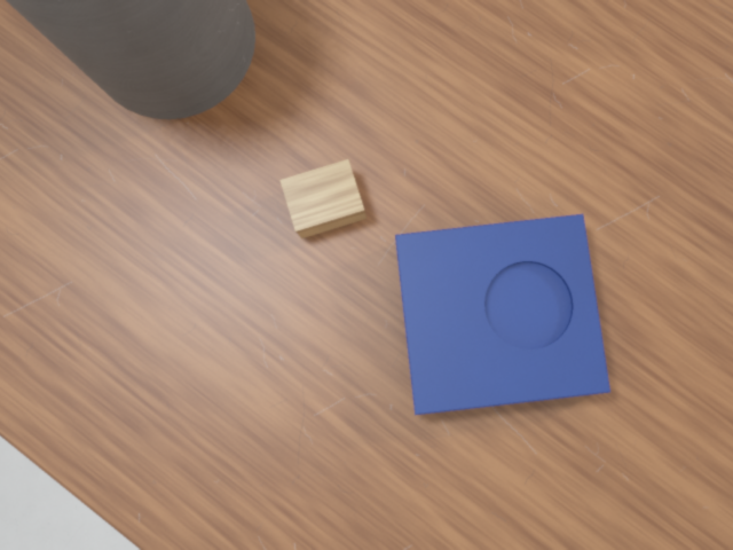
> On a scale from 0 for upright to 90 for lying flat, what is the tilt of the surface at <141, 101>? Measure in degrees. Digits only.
0
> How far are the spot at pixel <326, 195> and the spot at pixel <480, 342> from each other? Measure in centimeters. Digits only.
8.2
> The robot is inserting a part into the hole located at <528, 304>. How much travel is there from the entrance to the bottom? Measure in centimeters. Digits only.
0.3
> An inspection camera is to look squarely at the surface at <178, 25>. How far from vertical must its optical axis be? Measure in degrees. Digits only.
90
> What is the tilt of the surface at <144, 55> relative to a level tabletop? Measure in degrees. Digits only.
90
